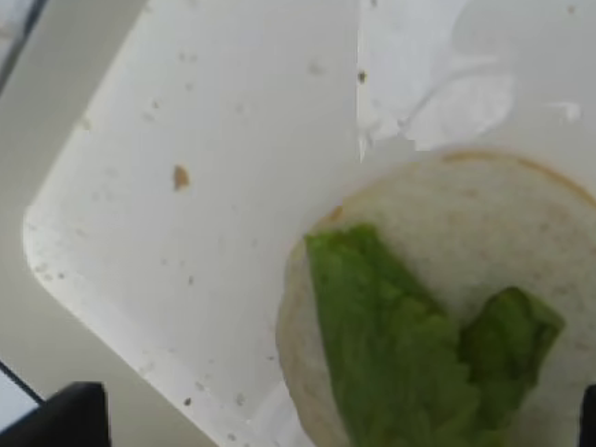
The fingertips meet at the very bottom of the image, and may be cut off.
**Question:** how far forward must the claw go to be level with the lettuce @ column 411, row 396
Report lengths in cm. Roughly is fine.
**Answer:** That'd be 2 cm.

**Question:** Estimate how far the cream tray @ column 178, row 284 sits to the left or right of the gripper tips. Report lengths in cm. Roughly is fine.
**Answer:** For the cream tray @ column 178, row 284: 5 cm to the left.

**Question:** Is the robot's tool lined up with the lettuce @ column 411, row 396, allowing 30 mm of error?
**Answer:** Yes.

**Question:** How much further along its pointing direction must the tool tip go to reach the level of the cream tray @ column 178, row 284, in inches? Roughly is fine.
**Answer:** 3 in in the pointing direction.

